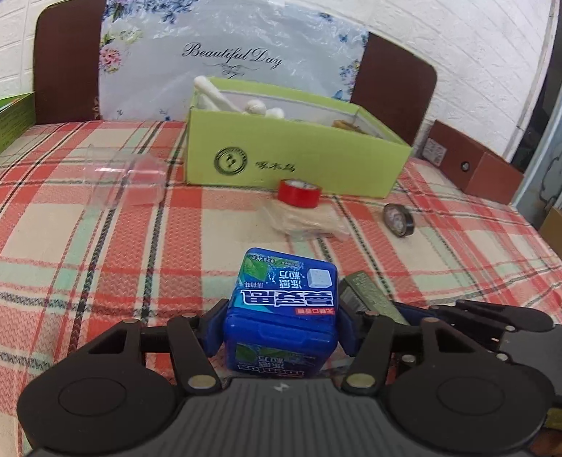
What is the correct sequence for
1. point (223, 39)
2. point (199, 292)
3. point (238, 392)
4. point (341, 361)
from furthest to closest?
point (223, 39) → point (199, 292) → point (341, 361) → point (238, 392)

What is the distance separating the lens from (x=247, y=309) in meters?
0.12

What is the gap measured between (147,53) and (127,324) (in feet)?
1.48

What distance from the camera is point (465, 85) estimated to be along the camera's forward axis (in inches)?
20.14

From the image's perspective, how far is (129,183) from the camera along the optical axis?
0.23m

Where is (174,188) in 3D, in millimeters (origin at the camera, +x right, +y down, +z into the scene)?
(-113, -44, 272)

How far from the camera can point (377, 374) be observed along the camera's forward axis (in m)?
0.06

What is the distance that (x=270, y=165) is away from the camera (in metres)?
0.29

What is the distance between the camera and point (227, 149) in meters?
0.26

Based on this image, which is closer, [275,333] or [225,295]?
[275,333]

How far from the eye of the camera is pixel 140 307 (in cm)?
16.2

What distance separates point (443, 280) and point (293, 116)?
0.32 meters

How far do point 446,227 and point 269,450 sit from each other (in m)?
0.42

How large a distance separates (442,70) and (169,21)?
0.59 meters

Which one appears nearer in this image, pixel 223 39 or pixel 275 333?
pixel 275 333

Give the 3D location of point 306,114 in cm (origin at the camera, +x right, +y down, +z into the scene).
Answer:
(4.1, -18.5, 40.8)

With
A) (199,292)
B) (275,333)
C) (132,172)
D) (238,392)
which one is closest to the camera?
(238,392)

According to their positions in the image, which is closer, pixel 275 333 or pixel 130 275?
pixel 275 333

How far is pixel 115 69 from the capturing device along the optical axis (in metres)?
0.34

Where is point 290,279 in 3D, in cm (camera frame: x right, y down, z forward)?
(0.5, 2.6, 13.5)

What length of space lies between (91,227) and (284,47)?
1.343 feet

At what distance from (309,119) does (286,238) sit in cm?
25.4

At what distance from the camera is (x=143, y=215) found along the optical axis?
23.0cm
